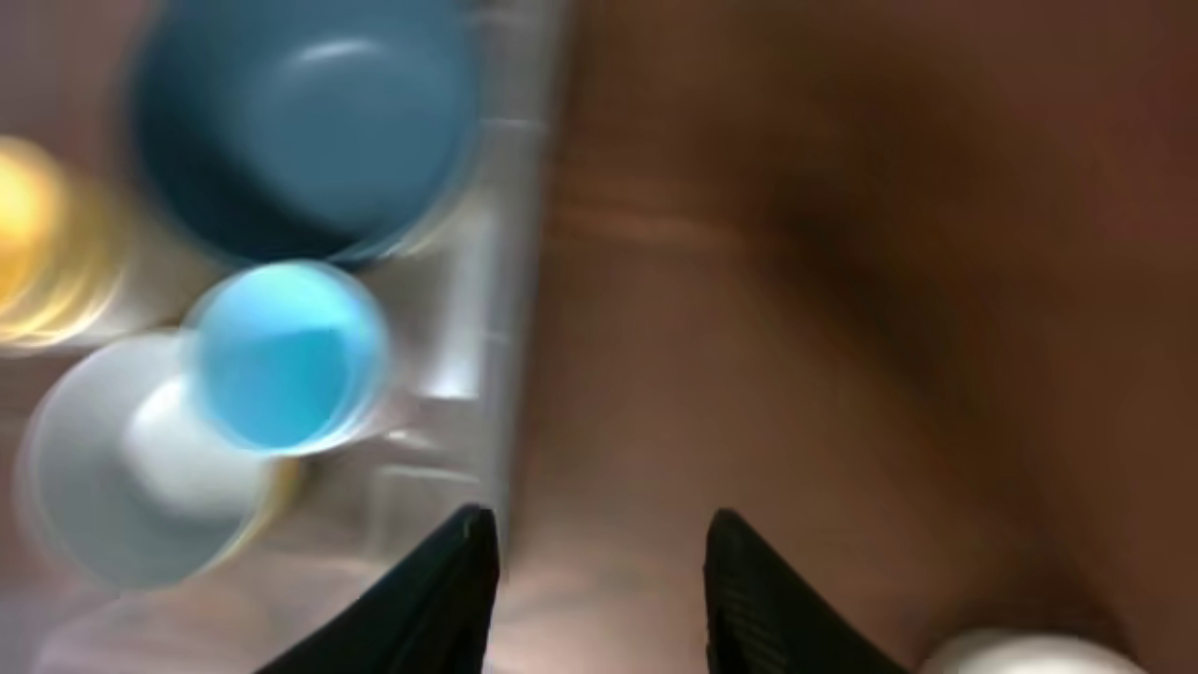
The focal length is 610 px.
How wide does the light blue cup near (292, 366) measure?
8.0 cm

